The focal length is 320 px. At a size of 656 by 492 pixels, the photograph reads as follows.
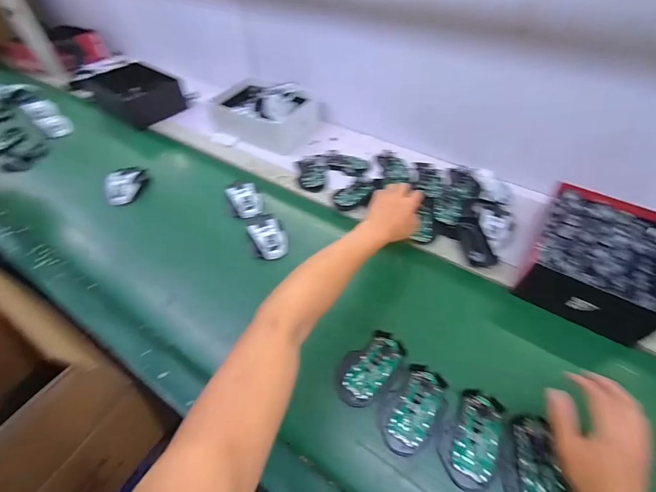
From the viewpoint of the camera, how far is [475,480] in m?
0.385

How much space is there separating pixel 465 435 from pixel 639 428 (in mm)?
181

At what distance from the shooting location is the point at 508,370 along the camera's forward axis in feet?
1.736

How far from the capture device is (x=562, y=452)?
35.9 centimetres

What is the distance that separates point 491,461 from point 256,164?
720mm

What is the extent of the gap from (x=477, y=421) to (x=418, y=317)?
0.215 metres

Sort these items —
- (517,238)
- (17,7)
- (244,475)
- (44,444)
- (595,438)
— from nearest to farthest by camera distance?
(244,475) → (595,438) → (44,444) → (517,238) → (17,7)

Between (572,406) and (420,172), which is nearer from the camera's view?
(572,406)

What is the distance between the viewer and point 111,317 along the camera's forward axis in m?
0.534

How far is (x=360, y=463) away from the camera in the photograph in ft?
1.341

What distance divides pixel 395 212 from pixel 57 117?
3.335 ft

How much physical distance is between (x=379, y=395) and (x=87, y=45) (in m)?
1.529

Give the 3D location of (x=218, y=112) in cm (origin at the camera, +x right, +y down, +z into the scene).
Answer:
(-28.2, -34.1, 82.2)

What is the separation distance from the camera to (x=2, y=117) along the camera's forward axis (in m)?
1.015

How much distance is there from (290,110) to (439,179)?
40.3cm

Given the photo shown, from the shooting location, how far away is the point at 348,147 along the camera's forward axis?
0.869m

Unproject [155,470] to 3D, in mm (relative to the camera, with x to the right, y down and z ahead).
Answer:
(-120, 156, 223)

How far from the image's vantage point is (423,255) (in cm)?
61.4

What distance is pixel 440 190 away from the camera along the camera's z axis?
2.298 ft

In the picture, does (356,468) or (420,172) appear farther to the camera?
(420,172)

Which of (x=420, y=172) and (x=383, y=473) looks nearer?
(x=383, y=473)

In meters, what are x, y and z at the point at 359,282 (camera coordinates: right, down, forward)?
(0.062, 0.072, 0.626)

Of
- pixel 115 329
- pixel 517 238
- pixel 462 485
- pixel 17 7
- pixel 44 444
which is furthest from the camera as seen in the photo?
pixel 17 7
